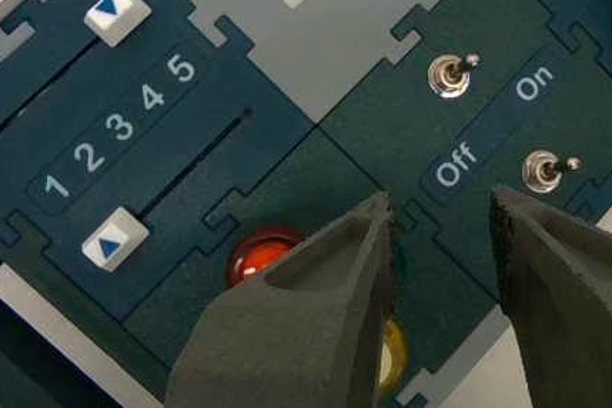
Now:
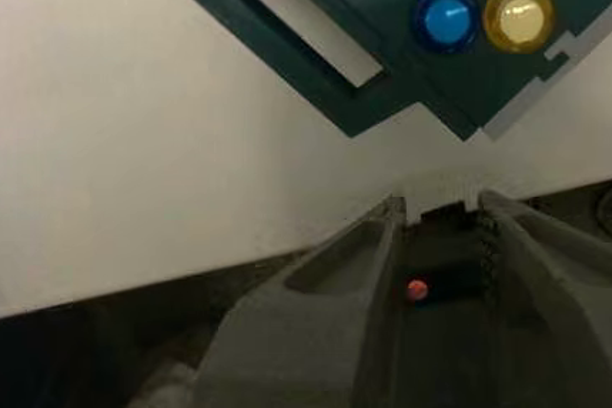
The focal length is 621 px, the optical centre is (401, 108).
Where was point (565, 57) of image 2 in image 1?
[423, 402]
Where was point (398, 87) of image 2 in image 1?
out of view
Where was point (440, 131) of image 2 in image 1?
out of view
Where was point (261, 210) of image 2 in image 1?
out of view
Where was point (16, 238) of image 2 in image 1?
out of view
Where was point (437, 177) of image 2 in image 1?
out of view
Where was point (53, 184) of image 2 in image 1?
out of view
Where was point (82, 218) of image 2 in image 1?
out of view
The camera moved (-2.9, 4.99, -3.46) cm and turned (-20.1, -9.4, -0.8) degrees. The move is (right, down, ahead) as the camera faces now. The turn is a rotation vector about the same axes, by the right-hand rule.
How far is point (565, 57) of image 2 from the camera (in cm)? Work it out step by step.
Match in image 1: (423, 402)
Lens distortion: small
Corrected for the turn = (423, 402) rotated by (20.1, 9.4, 0.8) degrees = (518, 168)
Parallax in y = 168 − 57 = 111 px
Pixels from centre = 168 − 108 = 60 px
Depth = (focal length × move down − pixels from centre × move ahead) / parallax = (621 × 4.99 − 60 × (-3.46)) / 111 = (3098.79 − (-207.6)) / 111 = 3306.39 / 111 = 29.8 cm
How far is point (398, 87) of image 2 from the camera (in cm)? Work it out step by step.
Match in image 1: out of view, so can't triangulate
Depth ≈ 29.6 cm
